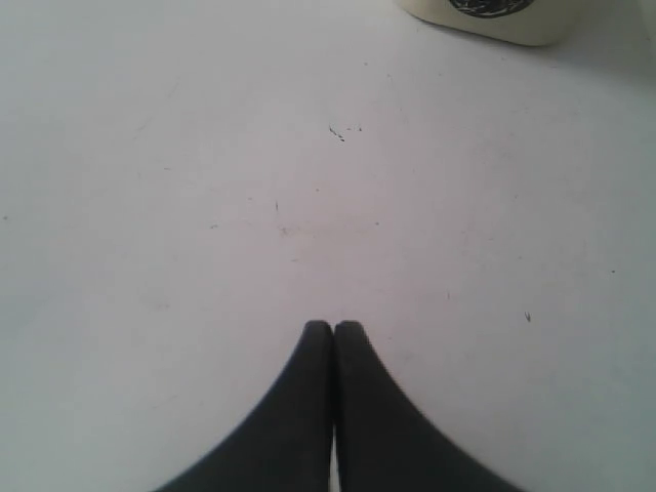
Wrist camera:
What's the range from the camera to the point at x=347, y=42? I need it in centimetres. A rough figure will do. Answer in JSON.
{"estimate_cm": 37}

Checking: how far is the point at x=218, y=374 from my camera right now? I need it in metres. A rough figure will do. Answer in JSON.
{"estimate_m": 0.21}

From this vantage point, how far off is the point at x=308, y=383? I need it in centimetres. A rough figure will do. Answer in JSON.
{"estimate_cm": 9}

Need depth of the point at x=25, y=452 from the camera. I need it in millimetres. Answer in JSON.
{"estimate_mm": 185}

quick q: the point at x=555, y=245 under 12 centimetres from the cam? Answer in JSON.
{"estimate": false}

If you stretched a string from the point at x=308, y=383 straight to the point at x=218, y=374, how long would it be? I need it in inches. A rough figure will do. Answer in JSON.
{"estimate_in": 5}

